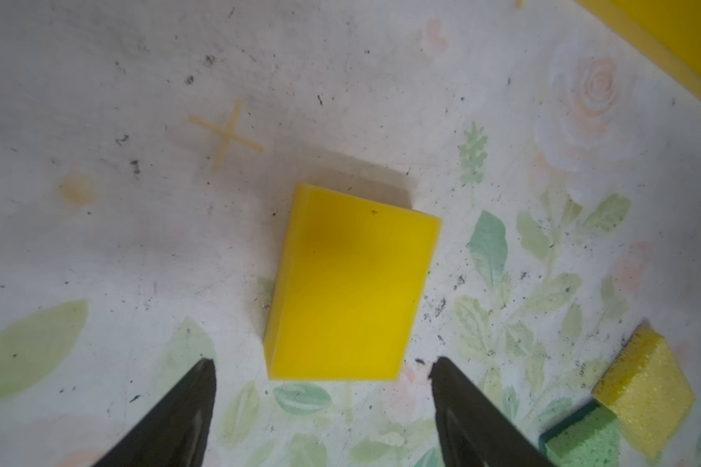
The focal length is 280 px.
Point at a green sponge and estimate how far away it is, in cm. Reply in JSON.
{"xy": [580, 444], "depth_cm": 23.2}
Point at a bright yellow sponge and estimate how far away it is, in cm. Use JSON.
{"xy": [642, 388], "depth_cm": 25.0}
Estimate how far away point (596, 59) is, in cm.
18.7
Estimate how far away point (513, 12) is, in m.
0.162
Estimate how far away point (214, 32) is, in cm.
12.0
